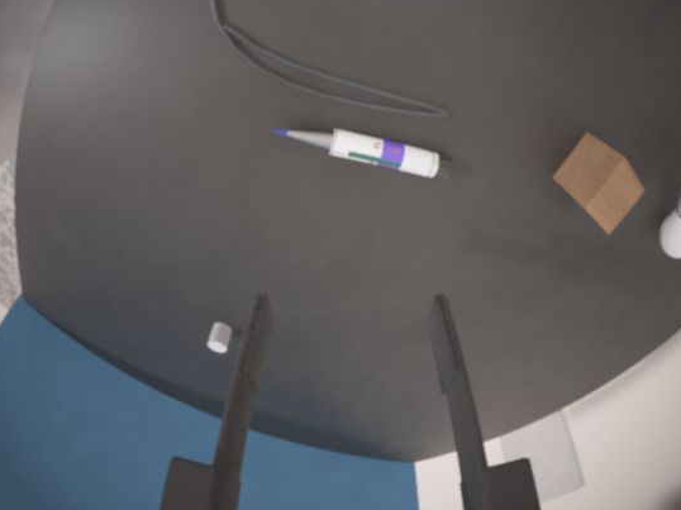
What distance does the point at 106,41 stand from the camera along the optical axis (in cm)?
11.5

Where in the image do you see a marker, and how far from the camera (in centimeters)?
[375,151], 15.4 centimeters

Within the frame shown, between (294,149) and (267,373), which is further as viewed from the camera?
(267,373)

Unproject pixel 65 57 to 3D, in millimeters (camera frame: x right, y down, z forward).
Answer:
(-190, -126, 115)

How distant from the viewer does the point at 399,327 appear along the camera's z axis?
278 millimetres

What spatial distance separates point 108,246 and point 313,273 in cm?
19.1

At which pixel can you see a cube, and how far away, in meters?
(600,181), 0.132 meters

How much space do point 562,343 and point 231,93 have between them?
450 mm

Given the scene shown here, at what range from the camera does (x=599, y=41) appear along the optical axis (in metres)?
0.106

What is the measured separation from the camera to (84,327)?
0.328 metres

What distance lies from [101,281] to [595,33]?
0.465 meters

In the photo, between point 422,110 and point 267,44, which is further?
point 422,110

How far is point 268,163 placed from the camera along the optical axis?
0.174m

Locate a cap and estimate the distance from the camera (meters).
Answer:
[219,337], 0.270 meters

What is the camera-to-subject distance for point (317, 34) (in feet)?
0.411

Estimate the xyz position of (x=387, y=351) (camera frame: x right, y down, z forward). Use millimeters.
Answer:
(49, 101, 307)

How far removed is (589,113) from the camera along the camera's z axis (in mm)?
139

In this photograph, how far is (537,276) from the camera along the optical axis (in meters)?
0.236

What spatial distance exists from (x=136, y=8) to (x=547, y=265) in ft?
1.170

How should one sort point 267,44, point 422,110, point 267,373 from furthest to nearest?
point 267,373 → point 422,110 → point 267,44
